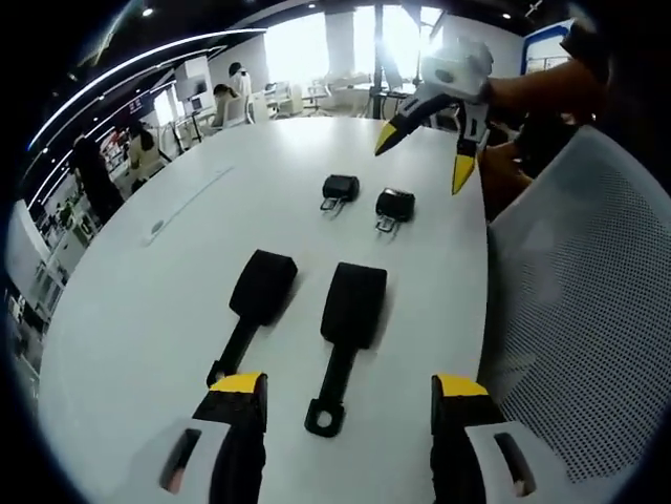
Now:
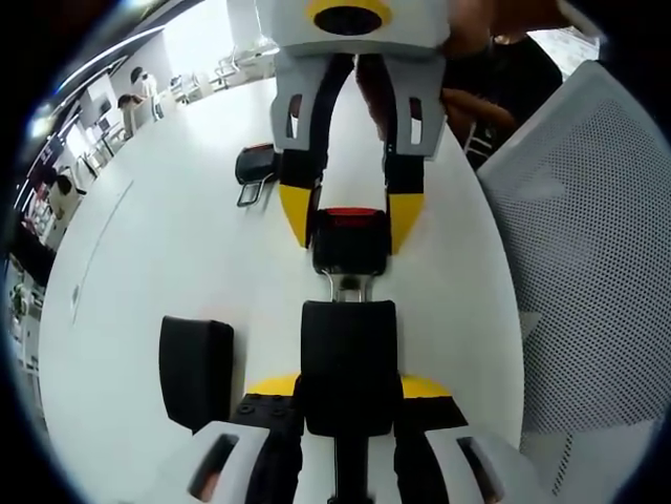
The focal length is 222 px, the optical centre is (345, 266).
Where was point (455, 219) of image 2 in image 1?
[456, 250]
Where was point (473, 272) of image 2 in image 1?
[457, 284]
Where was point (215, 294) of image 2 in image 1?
[290, 254]
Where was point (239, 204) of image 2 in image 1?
[321, 208]
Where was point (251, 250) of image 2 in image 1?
[320, 236]
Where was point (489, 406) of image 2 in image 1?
[445, 375]
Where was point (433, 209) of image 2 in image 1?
[442, 241]
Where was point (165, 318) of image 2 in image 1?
[257, 250]
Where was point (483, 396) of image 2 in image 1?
[442, 365]
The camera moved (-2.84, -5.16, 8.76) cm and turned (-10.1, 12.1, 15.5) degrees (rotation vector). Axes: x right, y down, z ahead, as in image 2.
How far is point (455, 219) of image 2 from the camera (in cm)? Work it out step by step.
Match in image 1: (456, 250)
Lens distortion: too large to triangulate
Estimated depth ≈ 16.9 cm
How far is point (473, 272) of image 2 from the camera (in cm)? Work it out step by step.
Match in image 1: (457, 284)
Lens distortion: too large to triangulate
Estimated depth ≈ 14.8 cm
